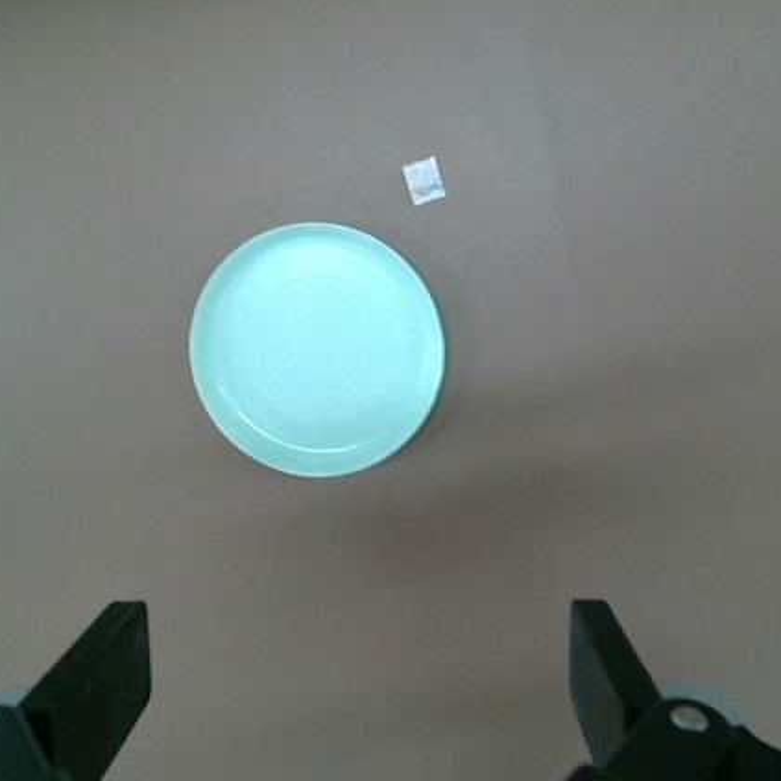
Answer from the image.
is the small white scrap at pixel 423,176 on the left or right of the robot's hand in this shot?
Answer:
right
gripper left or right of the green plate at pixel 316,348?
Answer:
right
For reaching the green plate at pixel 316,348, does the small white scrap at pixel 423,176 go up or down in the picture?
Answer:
down
